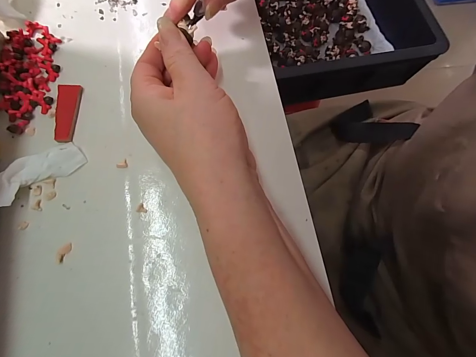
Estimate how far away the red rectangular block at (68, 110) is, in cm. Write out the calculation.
Edges: (70, 84), (65, 142)
Physical size ≈ 4.7 cm
Size in pixels = √((70 − 65)² + (142 − 84)²) = 58 px
Focal length ≈ 270 px
Depth = focal length × physical size ÷ size in pixels = 270 × 4.7 ÷ 58 = 21.9 cm
